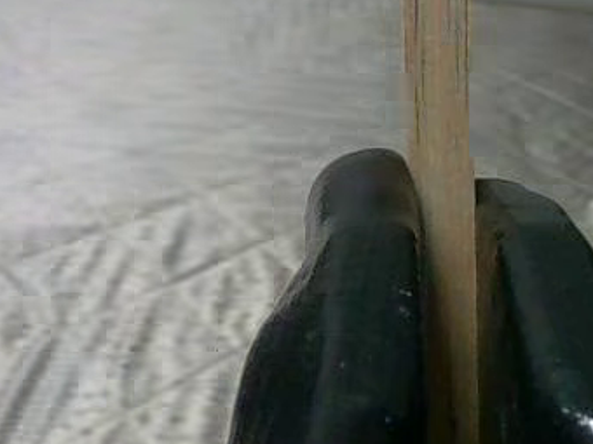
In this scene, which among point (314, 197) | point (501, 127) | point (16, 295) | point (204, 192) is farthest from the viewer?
point (501, 127)

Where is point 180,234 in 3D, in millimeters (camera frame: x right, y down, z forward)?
(-107, 10, 695)

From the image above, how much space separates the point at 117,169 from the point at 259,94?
0.231 m

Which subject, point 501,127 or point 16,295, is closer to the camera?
point 16,295

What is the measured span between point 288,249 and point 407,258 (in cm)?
62.1

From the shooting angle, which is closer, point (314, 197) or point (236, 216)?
point (314, 197)

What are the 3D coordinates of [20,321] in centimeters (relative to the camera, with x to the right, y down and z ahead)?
(-21.3, 7.6, 59.9)

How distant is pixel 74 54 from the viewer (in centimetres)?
96.7

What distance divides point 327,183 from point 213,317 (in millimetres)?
537

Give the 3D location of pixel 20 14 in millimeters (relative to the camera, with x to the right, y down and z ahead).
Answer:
(-392, -299, 1052)

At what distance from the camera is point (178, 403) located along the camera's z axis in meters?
0.545

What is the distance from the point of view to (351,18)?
116.4 centimetres

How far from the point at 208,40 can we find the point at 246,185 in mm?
363

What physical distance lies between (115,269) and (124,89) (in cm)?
33.2

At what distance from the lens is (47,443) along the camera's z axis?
1.690ft

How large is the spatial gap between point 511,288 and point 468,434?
0.021 metres

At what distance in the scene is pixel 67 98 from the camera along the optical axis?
2.882 ft

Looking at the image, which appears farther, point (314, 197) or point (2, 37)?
point (2, 37)

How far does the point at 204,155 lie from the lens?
805 millimetres

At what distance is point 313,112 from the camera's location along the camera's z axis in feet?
2.945

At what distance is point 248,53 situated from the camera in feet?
3.348

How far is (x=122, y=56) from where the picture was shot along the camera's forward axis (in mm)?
974

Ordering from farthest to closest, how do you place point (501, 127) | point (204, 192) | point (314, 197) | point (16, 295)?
point (501, 127) > point (204, 192) > point (16, 295) > point (314, 197)
